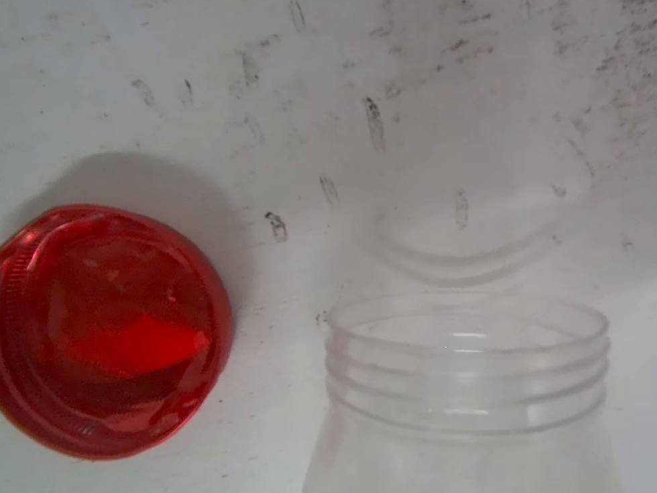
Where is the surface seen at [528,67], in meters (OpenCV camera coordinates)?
(0.057, -0.047, 0.126)

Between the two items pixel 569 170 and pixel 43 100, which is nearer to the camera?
pixel 569 170

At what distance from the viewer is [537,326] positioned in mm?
129

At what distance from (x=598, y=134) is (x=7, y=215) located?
169 millimetres

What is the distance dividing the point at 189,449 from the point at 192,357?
1.16 inches

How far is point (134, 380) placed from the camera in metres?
0.14

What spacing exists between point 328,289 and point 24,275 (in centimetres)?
8.0

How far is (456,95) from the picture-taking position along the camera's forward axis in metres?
0.13

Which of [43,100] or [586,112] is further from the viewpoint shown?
[43,100]

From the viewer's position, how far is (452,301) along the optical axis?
132 mm

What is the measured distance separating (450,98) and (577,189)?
0.147 feet

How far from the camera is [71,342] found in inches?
5.73

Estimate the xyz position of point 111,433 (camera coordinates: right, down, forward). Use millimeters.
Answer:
(-60, 50, 139)

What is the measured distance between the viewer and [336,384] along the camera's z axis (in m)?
0.14

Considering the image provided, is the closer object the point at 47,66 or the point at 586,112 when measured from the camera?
the point at 586,112

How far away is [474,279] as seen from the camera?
5.15 inches

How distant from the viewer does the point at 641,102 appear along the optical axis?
4.77 inches

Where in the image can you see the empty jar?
(465, 464)
